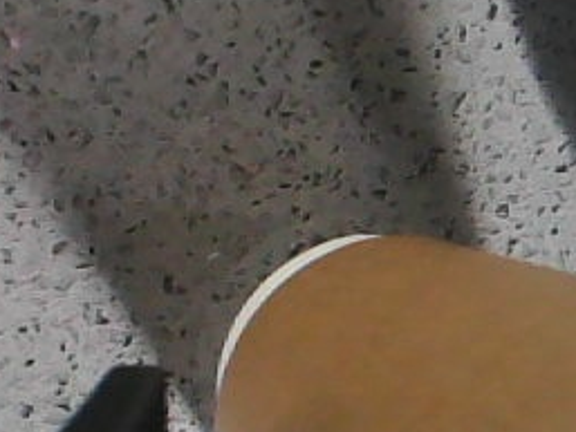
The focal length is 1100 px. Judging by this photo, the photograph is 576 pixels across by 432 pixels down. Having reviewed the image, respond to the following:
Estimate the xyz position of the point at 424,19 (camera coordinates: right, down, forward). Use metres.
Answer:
(0.026, -0.038, 0.208)

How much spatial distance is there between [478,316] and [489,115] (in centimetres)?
9.7

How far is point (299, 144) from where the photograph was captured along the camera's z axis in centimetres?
20.8

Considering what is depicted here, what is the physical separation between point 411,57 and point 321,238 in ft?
0.127

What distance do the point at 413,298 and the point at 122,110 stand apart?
0.255 feet

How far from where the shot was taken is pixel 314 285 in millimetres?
184

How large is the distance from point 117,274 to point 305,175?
3.9 centimetres

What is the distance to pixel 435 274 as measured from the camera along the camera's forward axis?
0.510 feet

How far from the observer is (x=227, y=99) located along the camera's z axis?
20.4cm

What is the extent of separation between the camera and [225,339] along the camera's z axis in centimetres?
21.1

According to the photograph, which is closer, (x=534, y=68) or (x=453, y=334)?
(x=453, y=334)

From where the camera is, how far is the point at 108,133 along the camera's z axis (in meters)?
0.201

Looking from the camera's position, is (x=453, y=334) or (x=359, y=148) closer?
(x=453, y=334)

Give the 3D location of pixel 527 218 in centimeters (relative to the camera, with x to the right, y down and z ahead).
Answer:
(4.7, 0.0, 21.9)

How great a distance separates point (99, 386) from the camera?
0.108 meters

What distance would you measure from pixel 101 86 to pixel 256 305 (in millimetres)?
49

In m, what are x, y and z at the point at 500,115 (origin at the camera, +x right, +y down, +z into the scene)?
(0.041, -0.020, 0.215)

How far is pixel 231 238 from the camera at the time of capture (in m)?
0.208

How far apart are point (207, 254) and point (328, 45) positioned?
0.148 ft

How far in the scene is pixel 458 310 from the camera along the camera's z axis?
13.0cm
